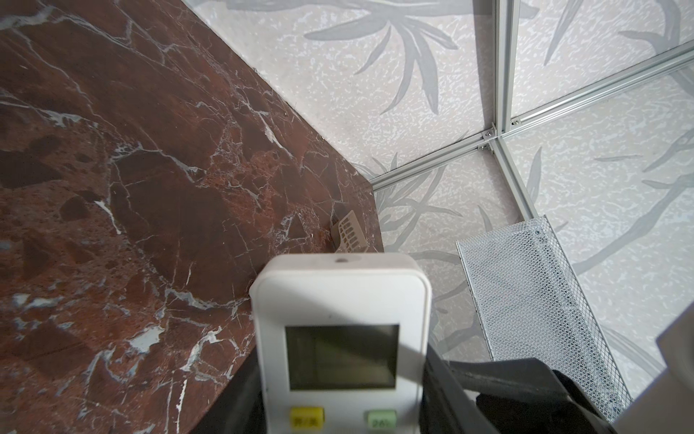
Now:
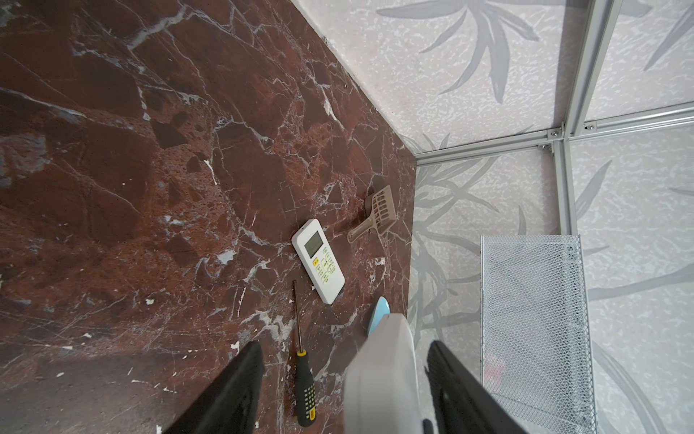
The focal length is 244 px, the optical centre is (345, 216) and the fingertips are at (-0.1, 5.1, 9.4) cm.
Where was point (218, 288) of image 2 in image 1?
[135, 395]
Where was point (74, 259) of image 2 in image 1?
out of view
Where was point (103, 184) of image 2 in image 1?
out of view
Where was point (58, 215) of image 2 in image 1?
out of view
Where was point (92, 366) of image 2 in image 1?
out of view
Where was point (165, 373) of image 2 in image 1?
out of view
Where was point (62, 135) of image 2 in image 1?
out of view
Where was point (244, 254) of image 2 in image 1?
[179, 328]
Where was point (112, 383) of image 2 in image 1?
out of view
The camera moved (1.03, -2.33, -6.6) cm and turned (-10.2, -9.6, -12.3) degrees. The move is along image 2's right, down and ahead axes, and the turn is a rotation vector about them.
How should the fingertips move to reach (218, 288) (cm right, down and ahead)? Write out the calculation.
Same point in image 1: (135, 395)
Lens distortion: small
With the camera's turn undone = (135, 395) rotated by (10.2, 9.6, 12.3) degrees = (189, 286)
Disparity in x = 189 - 218 = -29 px
Pixels from centre = 189 - 345 = -156 px
Depth = (focal length * move right - pixels from centre * move ahead) / disparity = (244 * 1.03 - (-156) * (-6.6)) / (-29) = (251.32 - 1029.6) / (-29) = -778.28 / (-29) = 26.8 cm
Right of the camera: about -14.0 cm
Down from the camera: about 7.4 cm
Offset = (right, down, depth) - fingertips = (-14.0, 7.4, 26.8) - (-0.1, 5.1, 9.4) = (-13.9, 2.3, 17.4) cm
Between the fingers? no
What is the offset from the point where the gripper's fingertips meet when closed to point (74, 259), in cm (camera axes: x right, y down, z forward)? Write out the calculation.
Same point in image 1: out of view, so can't triangulate
Depth by eye: about 18.8 cm
Right of the camera: about -21.0 cm
Down from the camera: about 3.2 cm
Offset = (right, down, depth) - fingertips = (-21.0, 3.2, 18.8) - (-0.1, 5.1, 9.4) = (-20.9, -1.9, 9.4) cm
Between the fingers? no
